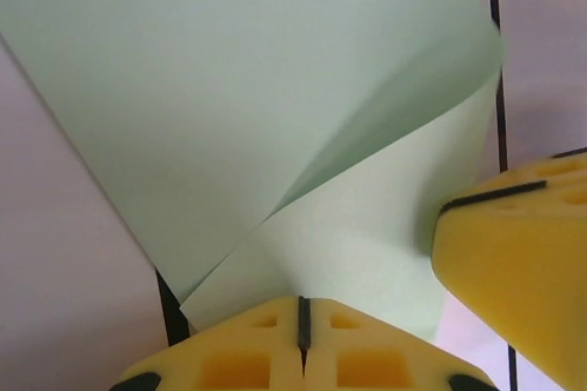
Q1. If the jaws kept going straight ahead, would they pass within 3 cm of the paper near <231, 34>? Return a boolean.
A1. False

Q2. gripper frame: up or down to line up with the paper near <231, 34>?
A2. Up.

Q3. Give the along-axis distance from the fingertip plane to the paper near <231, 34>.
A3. 1.7 cm.

